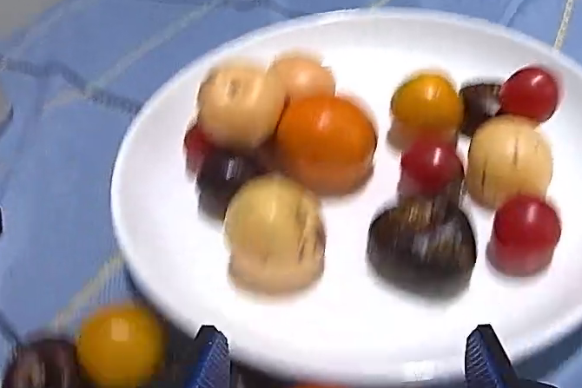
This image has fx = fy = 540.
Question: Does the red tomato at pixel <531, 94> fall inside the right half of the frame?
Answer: Yes.

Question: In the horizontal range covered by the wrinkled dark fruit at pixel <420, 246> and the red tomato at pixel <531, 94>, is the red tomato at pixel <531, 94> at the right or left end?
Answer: Right.

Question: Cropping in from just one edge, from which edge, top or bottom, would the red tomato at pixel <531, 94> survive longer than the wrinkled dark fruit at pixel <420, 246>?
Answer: Bottom.

